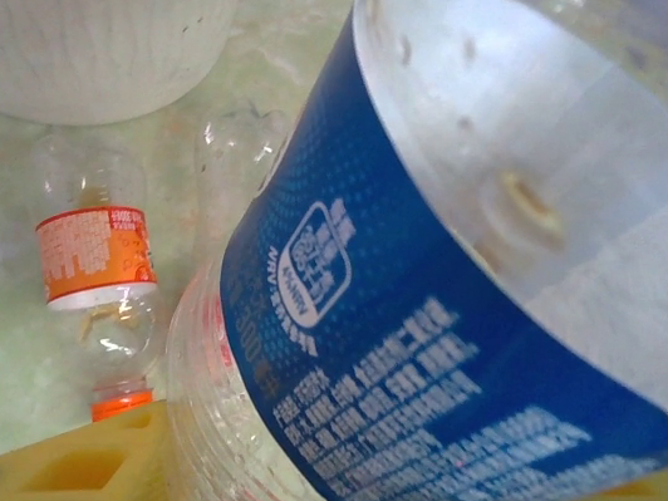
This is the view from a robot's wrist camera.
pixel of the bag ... not in this picture
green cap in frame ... nope
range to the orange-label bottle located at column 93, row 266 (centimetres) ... 23.8
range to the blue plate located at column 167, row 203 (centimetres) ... can't see any blue plate
